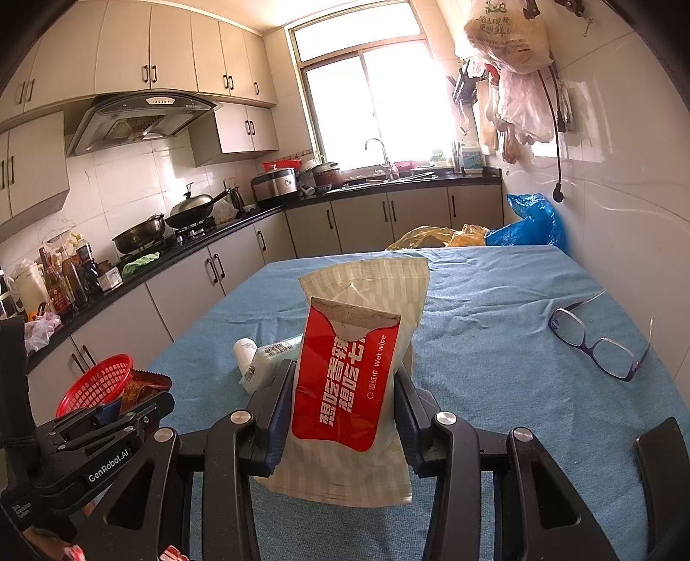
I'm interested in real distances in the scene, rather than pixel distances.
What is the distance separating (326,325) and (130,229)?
1.309 metres

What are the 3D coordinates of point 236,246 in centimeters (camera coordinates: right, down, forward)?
(-56.4, -27.7, 134.8)

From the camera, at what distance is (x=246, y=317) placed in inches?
16.62

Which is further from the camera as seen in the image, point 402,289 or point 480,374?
point 480,374

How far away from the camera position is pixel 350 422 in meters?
0.092

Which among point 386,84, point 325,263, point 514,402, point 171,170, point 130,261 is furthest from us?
point 386,84

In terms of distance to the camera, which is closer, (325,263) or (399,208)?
(325,263)

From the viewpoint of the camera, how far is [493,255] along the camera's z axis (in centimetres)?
45.1

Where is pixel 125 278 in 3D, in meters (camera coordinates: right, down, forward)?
(-0.859, -0.075, 0.804)

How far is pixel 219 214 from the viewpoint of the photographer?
164.5cm

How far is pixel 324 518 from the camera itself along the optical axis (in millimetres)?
128

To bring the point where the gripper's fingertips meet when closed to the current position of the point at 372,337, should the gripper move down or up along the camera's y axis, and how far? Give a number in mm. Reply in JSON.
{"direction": "up", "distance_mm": 21}

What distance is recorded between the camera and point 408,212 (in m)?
1.507

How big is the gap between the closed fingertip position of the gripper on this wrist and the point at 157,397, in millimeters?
147

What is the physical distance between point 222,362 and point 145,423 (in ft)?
0.607

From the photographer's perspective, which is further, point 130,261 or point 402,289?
point 130,261

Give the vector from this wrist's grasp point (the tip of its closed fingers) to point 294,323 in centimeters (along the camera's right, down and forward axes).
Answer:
(-6.6, 0.2, 24.7)

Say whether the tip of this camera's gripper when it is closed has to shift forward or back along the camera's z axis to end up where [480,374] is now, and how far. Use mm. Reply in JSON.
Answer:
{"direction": "forward", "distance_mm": 89}

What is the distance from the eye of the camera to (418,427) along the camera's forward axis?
70 millimetres

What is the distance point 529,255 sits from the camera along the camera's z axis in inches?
16.42

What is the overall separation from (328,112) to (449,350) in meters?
2.333

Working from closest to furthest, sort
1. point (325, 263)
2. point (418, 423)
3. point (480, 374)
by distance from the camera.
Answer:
point (418, 423)
point (480, 374)
point (325, 263)

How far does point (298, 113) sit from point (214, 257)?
1577 mm

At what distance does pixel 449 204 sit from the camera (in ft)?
4.577

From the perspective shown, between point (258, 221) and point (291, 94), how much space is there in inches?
52.79

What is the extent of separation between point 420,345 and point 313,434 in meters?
0.210

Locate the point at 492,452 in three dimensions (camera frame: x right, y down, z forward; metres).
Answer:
(0.045, 0.046, 0.059)
